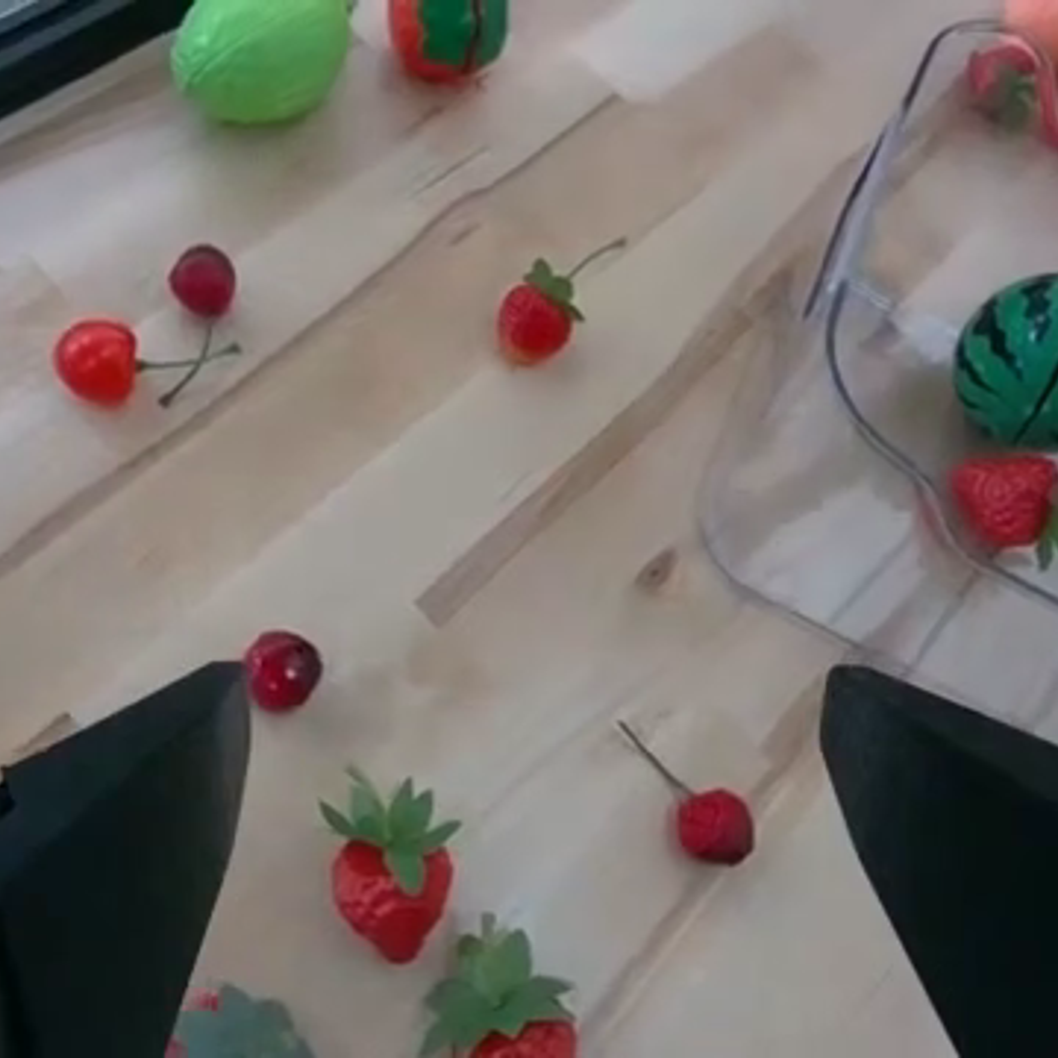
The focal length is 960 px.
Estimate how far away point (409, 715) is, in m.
0.28
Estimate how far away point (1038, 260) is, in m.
0.40
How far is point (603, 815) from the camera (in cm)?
28.4
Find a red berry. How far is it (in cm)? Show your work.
Location: (280, 659)
Endpoints: (283, 633), (283, 709)
Size in pixels = 709 - 633 = 76 px
True size ≈ 2.1 cm
Distance = focal length × true size / size in pixels = 960 × 2.1 / 76 = 26.5 cm
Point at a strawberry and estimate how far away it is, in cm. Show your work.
Location: (392, 871)
Endpoints: (370, 941), (395, 793)
Size in pixels = √((395 - 370)² + (941 - 793)²) = 150 px
True size ≈ 3.7 cm
Distance = focal length × true size / size in pixels = 960 × 3.7 / 150 = 23.7 cm
